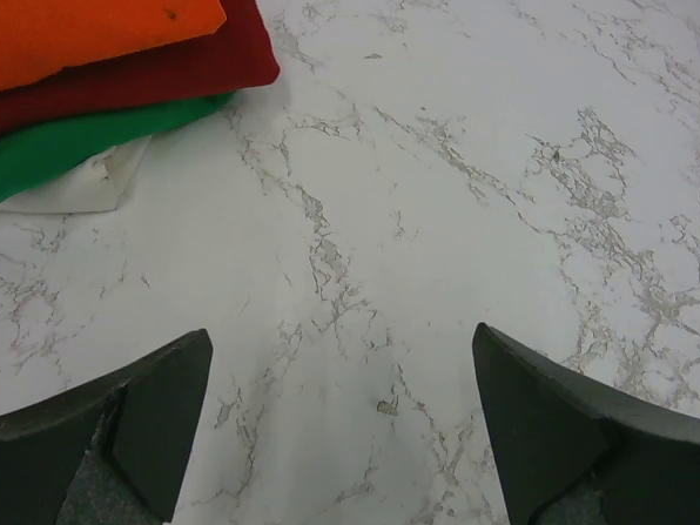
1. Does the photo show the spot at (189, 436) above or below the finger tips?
The spot at (189, 436) appears below the finger tips in the photo.
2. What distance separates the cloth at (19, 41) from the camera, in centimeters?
Looks like 18.5 centimetres.
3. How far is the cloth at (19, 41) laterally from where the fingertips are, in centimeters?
It's 13.1 centimetres left.
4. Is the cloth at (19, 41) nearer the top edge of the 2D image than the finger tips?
Yes.
